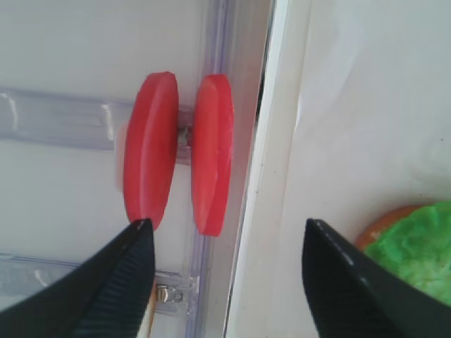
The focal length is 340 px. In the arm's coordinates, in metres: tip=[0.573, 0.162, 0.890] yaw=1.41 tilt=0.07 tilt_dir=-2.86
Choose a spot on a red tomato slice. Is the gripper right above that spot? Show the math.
Red tomato slice: pixel (212, 151)
Spot straight below the gripper: (229, 203)
Offset right in the image ≈ -0.007 m
Offset up in the image ≈ 0.022 m
Image right, in the arm's axes = (cos(yaw), sin(yaw)) = (cos(1.41), sin(1.41)) = (0.160, 0.987)
Image up, in the arm's axes = (-sin(yaw), cos(yaw)) = (-0.987, 0.160)
Move = offset right × image right + offset up × image up = -0.007 × (0.160, 0.987) + 0.022 × (-0.987, 0.160) = (-0.023, -0.003) m
New position = tip + move = (0.573, 0.162) + (-0.023, -0.003) = (0.550, 0.159) m
Length of the move = √((-0.023)² + (-0.003)²) = 0.023 m
Lined up (within 0.02 m)? 0.023 ≥ 0.02, so no
